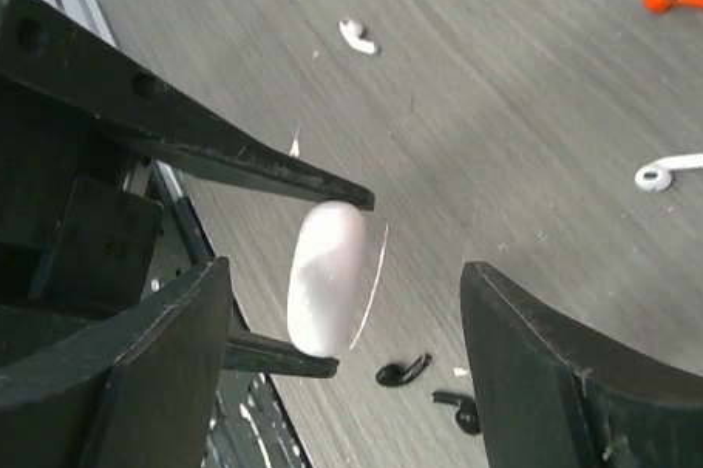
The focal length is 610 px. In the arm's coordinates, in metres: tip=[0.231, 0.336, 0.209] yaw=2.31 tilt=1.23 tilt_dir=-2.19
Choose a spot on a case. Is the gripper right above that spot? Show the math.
Case: pixel (328, 274)
Spot straight below the gripper: (551, 330)
Gap right in the picture ≈ -0.018 m
Gap up in the picture ≈ 0.004 m
Picture right, in the arm's axes = (cos(yaw), sin(yaw)) = (cos(2.31), sin(2.31)) = (-0.674, 0.739)
Picture up, in the arm's axes = (-sin(yaw), cos(yaw)) = (-0.739, -0.674)
Move = gap right × picture right + gap up × picture up = -0.018 × (-0.674, 0.739) + 0.004 × (-0.739, -0.674) = (0.009, -0.016) m
New position = tip + move = (0.231, 0.336) + (0.009, -0.016) = (0.240, 0.320) m
Length of the move = √(0.009² + (-0.016)²) = 0.018 m
Lined up (within 0.02 m)? 0.018 < 0.02, so yes
